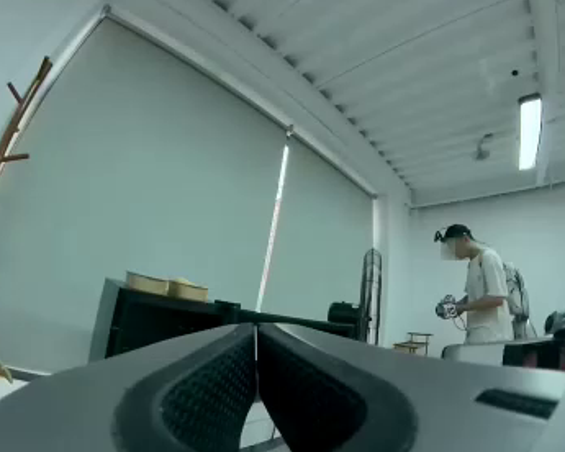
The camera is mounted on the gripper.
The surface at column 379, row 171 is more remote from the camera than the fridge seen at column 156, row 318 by 2.3 meters.
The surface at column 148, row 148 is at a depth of 1.2 meters.
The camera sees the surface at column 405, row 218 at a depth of 3.5 meters.
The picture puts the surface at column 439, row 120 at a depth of 2.2 meters.
